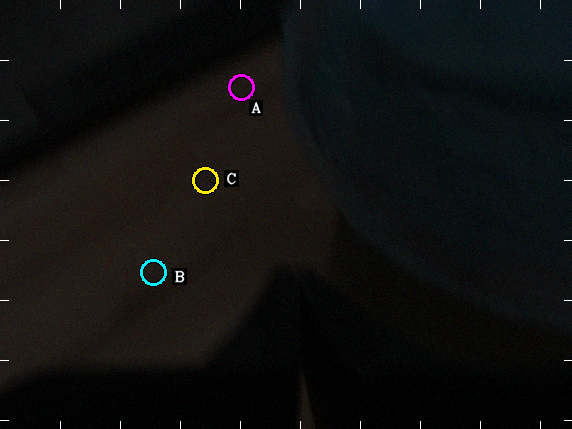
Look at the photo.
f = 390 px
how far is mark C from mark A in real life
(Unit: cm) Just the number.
13.4

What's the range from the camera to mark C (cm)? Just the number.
35.6

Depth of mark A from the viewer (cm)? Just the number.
42.9

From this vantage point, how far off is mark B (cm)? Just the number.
30.3

